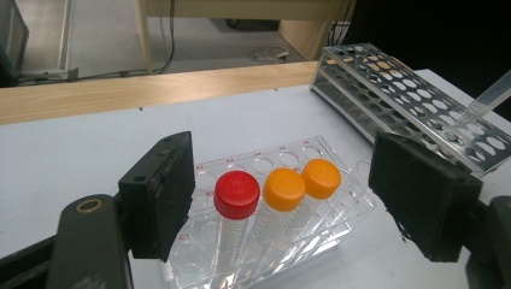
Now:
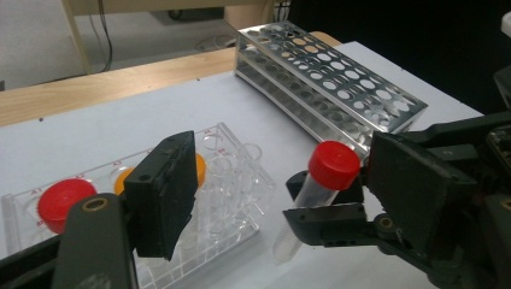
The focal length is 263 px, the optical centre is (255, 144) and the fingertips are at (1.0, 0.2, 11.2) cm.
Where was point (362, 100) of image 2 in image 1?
[452, 131]
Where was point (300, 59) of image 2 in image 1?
[384, 82]
